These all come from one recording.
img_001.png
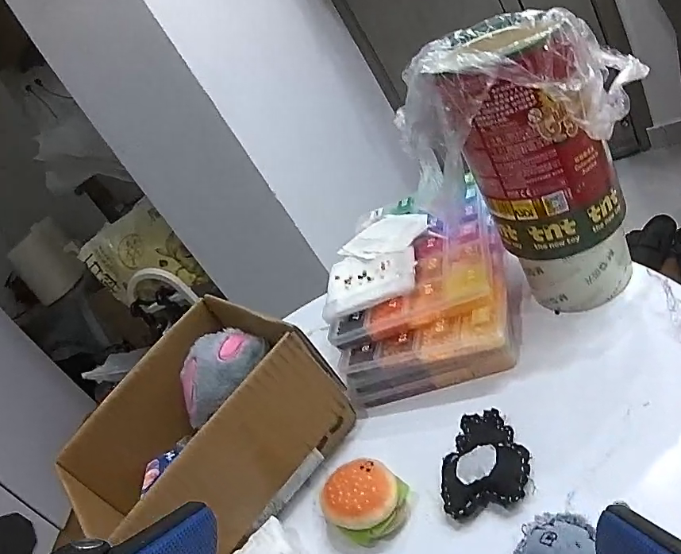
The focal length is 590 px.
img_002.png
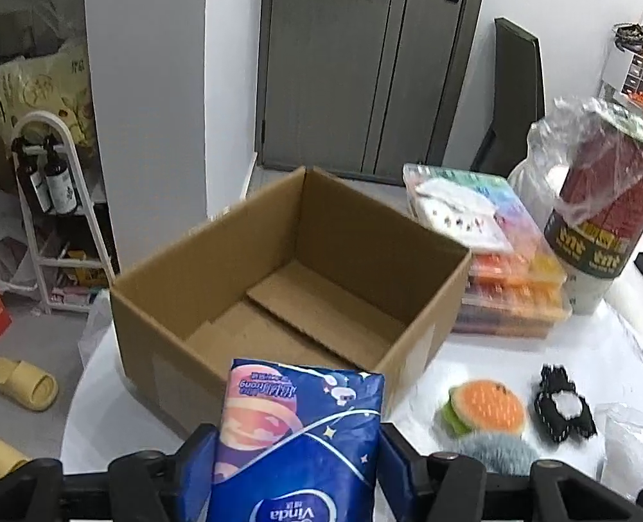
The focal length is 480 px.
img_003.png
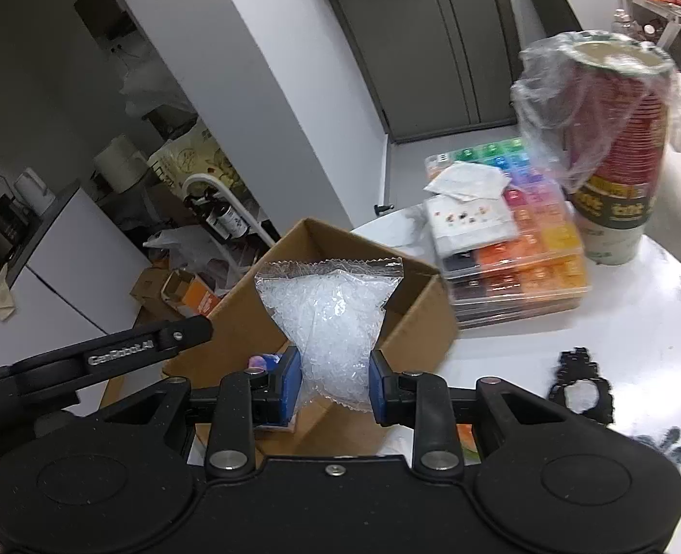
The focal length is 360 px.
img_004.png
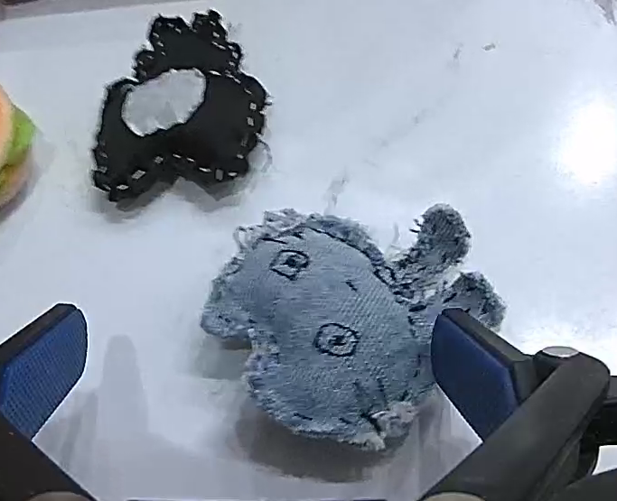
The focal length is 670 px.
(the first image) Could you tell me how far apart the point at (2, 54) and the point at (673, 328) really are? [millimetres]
Somewhere around 2606 millimetres.
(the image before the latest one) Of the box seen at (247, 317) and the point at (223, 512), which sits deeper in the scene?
The box seen at (247, 317) is farther.
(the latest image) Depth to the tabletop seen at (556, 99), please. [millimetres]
About 205 millimetres.
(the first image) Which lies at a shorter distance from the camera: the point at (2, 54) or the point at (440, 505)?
The point at (440, 505).
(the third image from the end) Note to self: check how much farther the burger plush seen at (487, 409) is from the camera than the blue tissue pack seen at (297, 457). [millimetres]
My estimate is 185 millimetres.
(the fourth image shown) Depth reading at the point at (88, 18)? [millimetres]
Looks like 259 millimetres.
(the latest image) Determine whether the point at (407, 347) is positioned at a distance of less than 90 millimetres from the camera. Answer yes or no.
No.
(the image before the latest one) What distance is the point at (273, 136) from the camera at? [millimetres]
It's roughly 878 millimetres from the lens.
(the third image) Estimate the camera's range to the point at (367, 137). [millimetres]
Estimated at 1451 millimetres.
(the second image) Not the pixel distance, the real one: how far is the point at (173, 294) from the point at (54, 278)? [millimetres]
Looks like 1101 millimetres.
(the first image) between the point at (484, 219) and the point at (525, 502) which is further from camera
The point at (484, 219), by depth.
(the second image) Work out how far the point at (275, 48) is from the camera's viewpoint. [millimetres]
The point at (275, 48) sits about 1720 millimetres away.
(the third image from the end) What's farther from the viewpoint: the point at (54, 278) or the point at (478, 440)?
The point at (54, 278) is deeper.
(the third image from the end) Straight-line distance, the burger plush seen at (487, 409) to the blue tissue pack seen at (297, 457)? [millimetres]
It comes to 227 millimetres.
